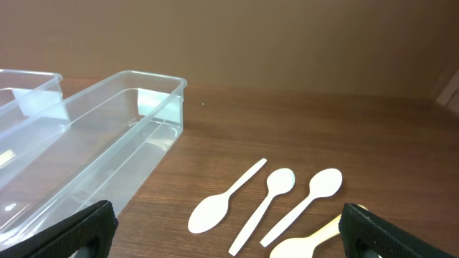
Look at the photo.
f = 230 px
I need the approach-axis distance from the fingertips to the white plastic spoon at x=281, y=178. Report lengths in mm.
Approximately 218 mm.
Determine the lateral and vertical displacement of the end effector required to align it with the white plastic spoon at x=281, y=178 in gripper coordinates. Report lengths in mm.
Go 80 mm to the right and 145 mm down.
